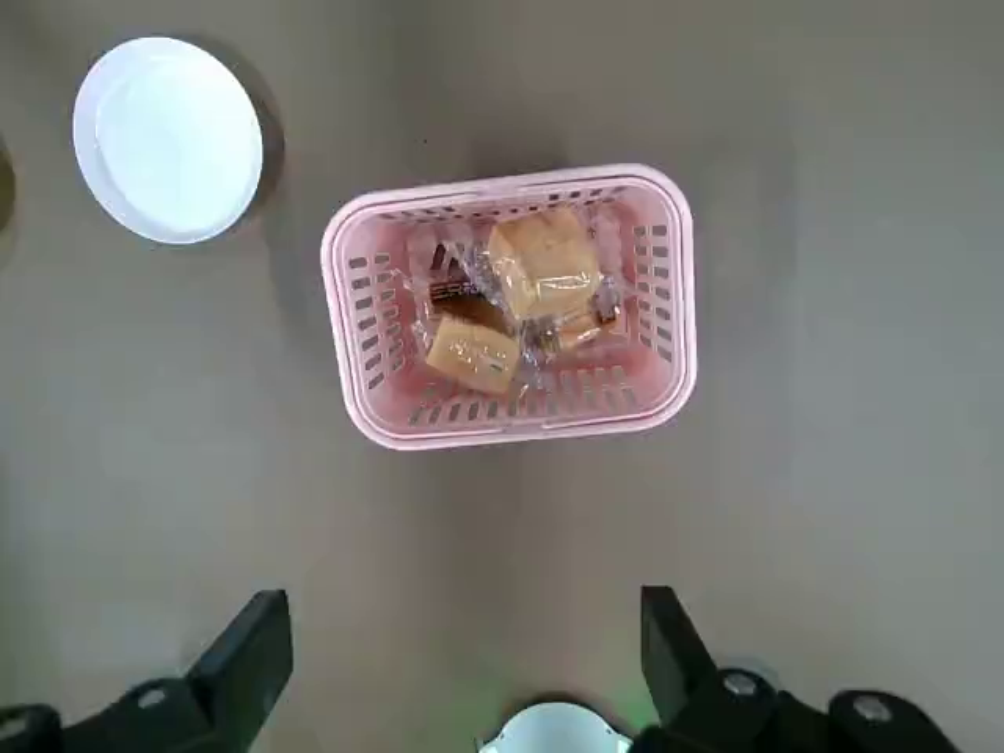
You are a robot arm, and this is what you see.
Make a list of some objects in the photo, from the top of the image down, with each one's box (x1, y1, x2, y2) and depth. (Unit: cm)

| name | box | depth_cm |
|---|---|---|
| white round object | [74, 38, 264, 245] | 58.7 |
| pink plastic basket | [322, 165, 697, 450] | 54.8 |
| packaged bread | [486, 207, 601, 322] | 48.1 |
| packaged bread | [425, 314, 521, 394] | 50.2 |

